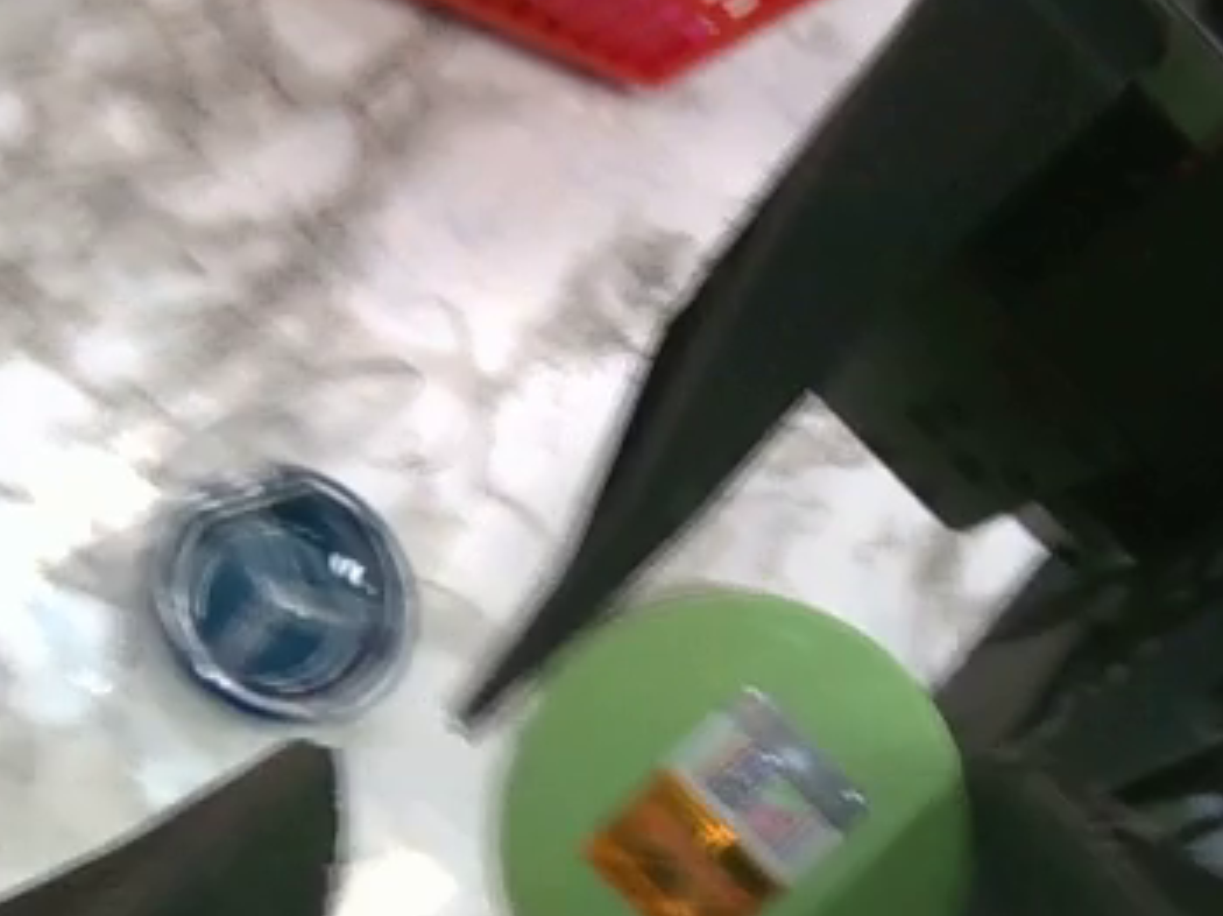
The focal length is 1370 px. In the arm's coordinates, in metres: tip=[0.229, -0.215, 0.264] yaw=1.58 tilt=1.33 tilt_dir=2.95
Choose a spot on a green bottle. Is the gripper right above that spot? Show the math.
Green bottle: at (732, 833)
Where the gripper would land: (656, 769)
Offset right in the picture ≈ 0.002 m
Offset up in the picture ≈ -0.009 m
Picture right, in the arm's axes = (cos(yaw), sin(yaw)) = (cos(1.58), sin(1.58)) = (-0.009, 1.000)
Picture up, in the arm's axes = (-sin(yaw), cos(yaw)) = (-1.000, -0.009)
Move = offset right * picture right + offset up * picture up = 0.002 * (-0.009, 1.000) + (-0.009) * (-1.000, -0.009) = (0.009, 0.002) m
New position = tip + move = (0.229, -0.215) + (0.009, 0.002) = (0.238, -0.213) m
Length of the move = sqrt(0.009^2 + 0.002^2) = 0.009 m
Lined up (within 0.02 m)? 0.009 < 0.02, so yes
